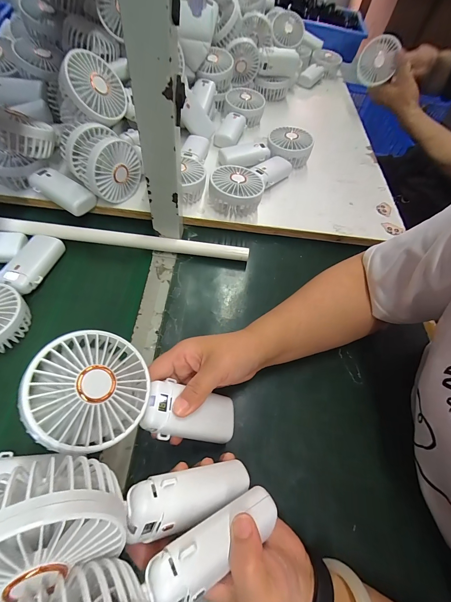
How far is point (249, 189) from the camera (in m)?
0.442
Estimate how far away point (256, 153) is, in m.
0.504
